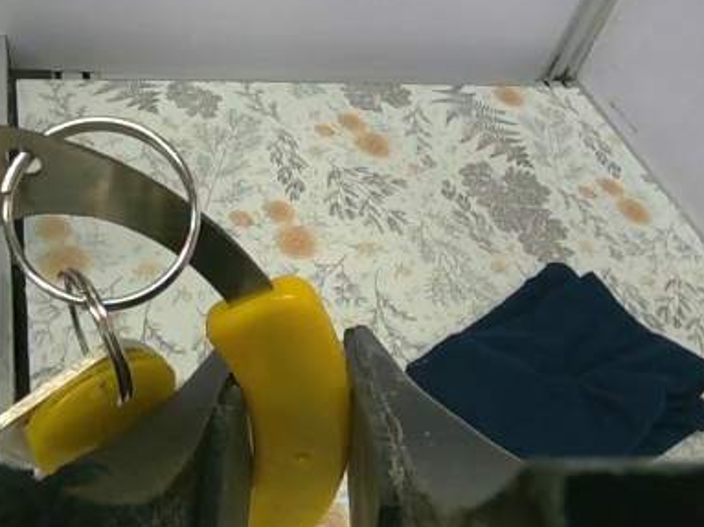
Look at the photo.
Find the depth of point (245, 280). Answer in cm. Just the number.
10.0
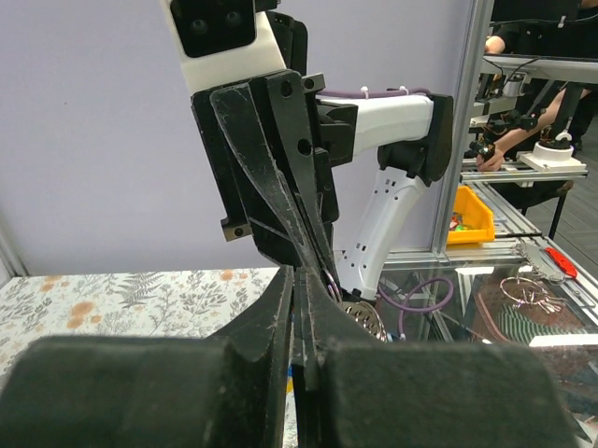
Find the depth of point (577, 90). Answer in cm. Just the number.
112.2
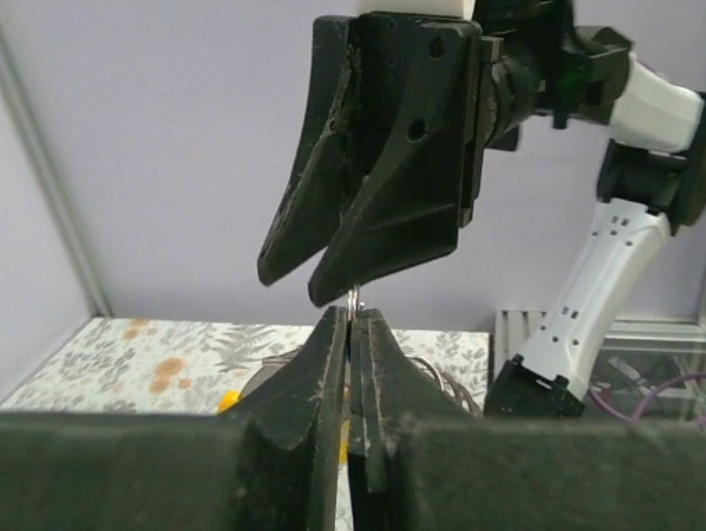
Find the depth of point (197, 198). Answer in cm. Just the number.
87.1
